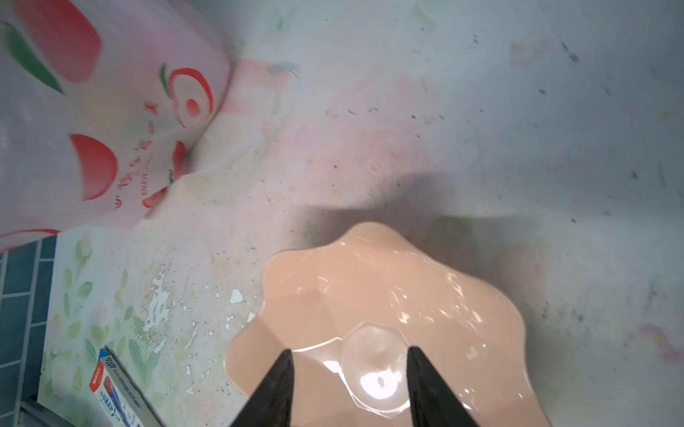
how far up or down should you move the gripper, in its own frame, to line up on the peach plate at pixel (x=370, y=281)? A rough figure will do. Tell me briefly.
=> Move 6cm down.
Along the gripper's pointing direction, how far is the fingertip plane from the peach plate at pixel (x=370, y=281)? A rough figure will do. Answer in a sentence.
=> The gripper's remaining advance to be level with the peach plate at pixel (x=370, y=281) is 11cm.
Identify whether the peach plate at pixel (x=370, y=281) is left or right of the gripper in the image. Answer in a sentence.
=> To line up with the peach plate at pixel (x=370, y=281), the gripper must shift right.
